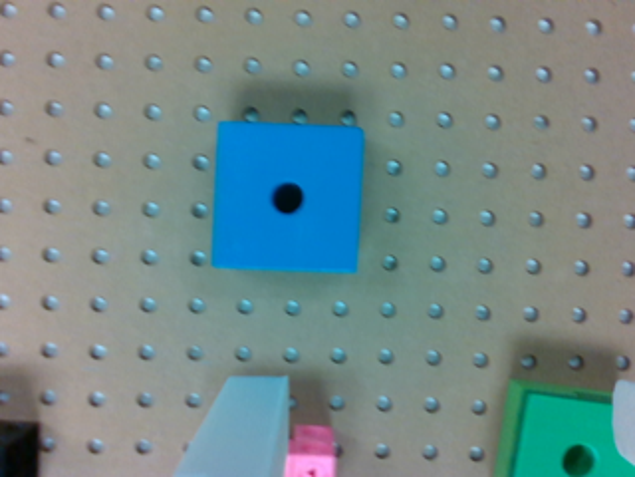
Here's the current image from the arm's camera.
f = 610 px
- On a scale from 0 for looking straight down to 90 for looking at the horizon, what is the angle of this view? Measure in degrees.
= 3
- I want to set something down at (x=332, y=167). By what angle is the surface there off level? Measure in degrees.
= 2
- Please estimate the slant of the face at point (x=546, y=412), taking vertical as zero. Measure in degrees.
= 89
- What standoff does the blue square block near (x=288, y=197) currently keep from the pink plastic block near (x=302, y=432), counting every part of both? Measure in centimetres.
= 8.5
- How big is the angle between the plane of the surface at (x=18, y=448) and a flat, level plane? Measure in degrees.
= 86
